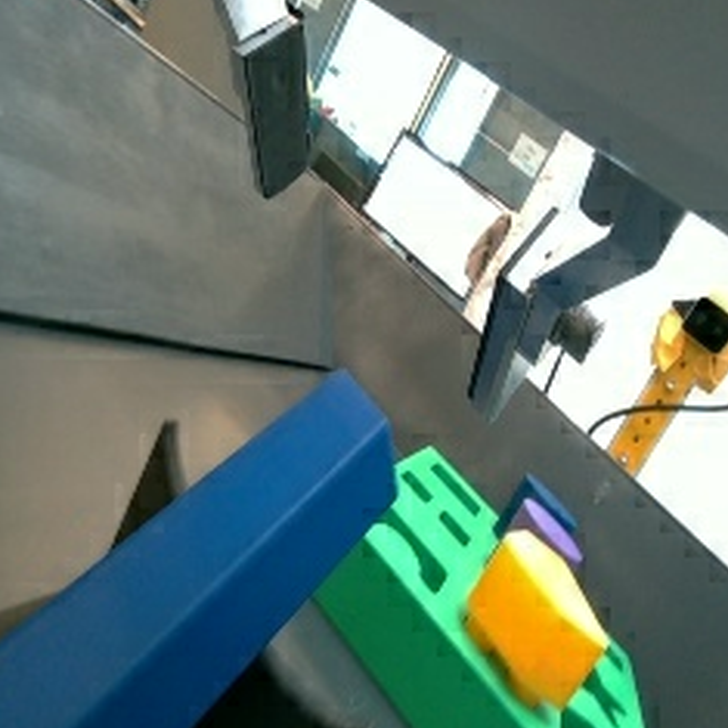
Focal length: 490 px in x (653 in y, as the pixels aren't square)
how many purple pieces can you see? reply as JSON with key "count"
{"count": 1}
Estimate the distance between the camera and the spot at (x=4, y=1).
About 32.4cm from the camera.
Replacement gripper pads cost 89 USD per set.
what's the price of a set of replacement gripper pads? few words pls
89 USD per set
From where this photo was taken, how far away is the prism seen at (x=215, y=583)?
I'd say 13.6cm.
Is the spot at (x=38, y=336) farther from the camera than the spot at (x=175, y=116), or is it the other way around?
That's the spot at (x=175, y=116).
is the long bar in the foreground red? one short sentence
No, the long bar is blue.
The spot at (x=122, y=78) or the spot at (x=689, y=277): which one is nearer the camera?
That would be the spot at (x=122, y=78).
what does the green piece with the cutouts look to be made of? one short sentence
It looks like plastic.
